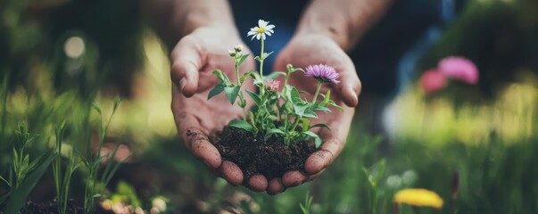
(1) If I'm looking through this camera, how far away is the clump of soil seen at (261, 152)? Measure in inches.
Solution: 29.2 inches.
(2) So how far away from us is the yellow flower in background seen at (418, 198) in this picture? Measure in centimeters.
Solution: 84.1 centimeters.
